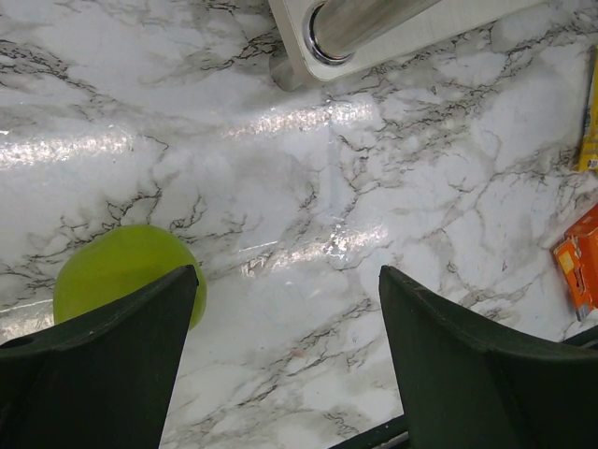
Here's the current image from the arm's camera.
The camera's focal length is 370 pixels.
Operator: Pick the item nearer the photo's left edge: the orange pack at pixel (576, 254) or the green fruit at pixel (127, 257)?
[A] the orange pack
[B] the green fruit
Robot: B
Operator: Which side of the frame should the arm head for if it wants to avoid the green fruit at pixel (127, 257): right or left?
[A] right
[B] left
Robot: A
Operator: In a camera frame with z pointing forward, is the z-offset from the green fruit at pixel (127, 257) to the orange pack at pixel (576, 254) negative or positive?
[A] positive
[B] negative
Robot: A
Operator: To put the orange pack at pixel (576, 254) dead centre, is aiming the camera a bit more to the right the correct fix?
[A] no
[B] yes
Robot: B
